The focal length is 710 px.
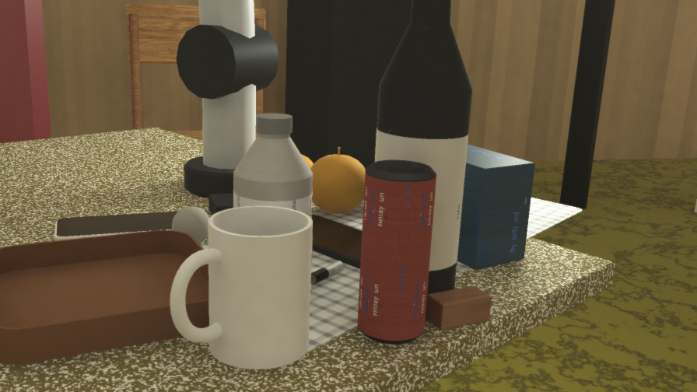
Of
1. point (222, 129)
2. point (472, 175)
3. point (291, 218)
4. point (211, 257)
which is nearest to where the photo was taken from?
point (211, 257)

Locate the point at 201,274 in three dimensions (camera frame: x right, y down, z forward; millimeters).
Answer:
(-135, 72, 651)

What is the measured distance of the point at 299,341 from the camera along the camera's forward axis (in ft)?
1.674

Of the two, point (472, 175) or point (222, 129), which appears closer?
point (472, 175)

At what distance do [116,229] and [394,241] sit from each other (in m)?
0.364

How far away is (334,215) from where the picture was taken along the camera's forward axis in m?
0.859

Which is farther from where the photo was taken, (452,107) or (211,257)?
(452,107)

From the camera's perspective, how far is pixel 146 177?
3.267ft

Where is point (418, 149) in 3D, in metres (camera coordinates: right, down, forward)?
(0.054, -0.036, 0.556)

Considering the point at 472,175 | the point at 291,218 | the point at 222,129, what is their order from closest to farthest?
1. the point at 291,218
2. the point at 472,175
3. the point at 222,129

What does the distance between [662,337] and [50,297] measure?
1.867m

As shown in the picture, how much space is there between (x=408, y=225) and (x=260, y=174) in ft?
0.433

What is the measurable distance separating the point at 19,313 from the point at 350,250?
1.009 feet

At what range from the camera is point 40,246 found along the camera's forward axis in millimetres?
646

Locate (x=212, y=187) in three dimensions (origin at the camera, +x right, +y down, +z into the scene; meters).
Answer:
(-0.172, -0.010, 0.901)

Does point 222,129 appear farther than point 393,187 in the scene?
Yes

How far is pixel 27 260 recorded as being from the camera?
644 mm

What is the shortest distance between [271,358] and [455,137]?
8.72 inches

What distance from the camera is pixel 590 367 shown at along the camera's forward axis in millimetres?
1838

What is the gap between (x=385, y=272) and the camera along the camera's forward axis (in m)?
0.524

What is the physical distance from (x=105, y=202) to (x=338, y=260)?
1.105 ft

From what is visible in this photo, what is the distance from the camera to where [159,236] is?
2.278 ft

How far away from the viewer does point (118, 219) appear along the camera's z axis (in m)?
0.783
